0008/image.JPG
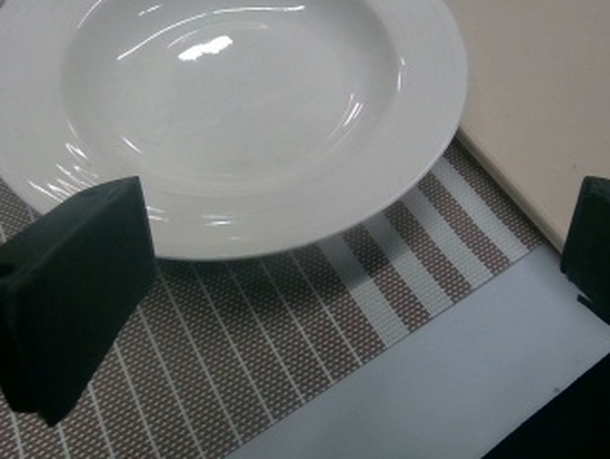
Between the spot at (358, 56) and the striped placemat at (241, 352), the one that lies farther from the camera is the spot at (358, 56).
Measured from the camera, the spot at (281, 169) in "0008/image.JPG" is 19.2 centimetres away.
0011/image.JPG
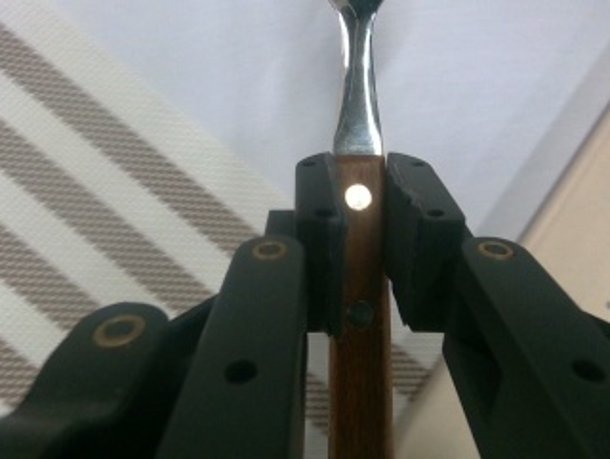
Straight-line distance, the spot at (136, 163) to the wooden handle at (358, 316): 8.6 centimetres.
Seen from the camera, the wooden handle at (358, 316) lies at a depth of 9.6 centimetres.
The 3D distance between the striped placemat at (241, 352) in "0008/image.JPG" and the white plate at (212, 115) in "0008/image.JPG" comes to 11.5 centimetres.
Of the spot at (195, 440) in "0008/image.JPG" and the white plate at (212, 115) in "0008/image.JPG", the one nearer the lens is the spot at (195, 440) in "0008/image.JPG".
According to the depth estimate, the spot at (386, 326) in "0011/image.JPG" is 9.7 centimetres from the camera.
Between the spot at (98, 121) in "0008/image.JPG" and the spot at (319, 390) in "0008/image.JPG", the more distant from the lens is the spot at (98, 121) in "0008/image.JPG".
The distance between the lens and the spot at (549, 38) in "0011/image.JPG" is 16.0 centimetres.
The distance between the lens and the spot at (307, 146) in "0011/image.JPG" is 14.1 centimetres.
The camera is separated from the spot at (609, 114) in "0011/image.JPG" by 15.3 centimetres.
